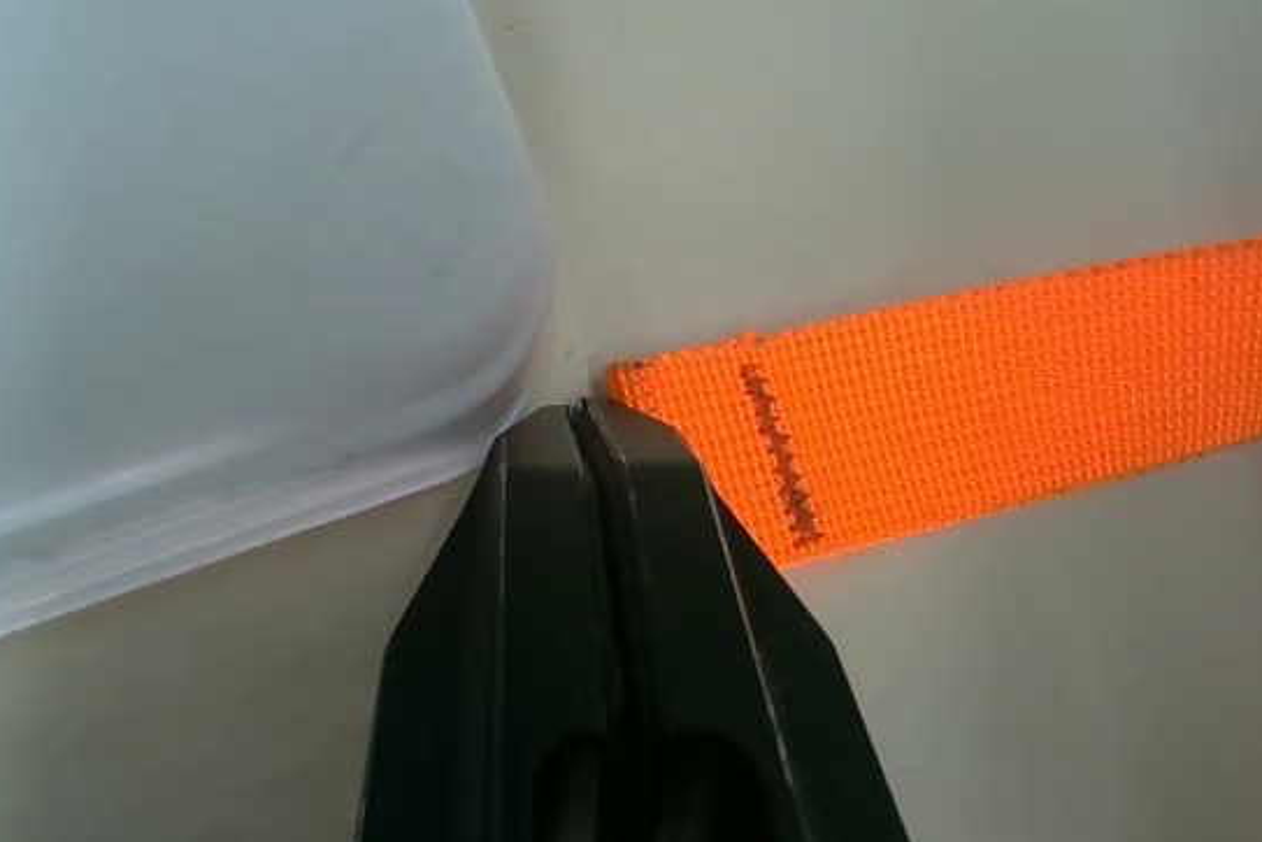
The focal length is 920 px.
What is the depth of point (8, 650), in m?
0.085
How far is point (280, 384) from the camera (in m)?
0.084
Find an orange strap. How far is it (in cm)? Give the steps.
Position in the image: (951, 405)
Edges: (937, 295), (981, 517)
Apparent size = √((981 − 937)² + (517 − 295)²) = 226 px
Real size ≈ 2.6 cm
Depth = focal length × real size / apparent size = 920 × 2.6 / 226 = 10.6 cm
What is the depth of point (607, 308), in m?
0.101
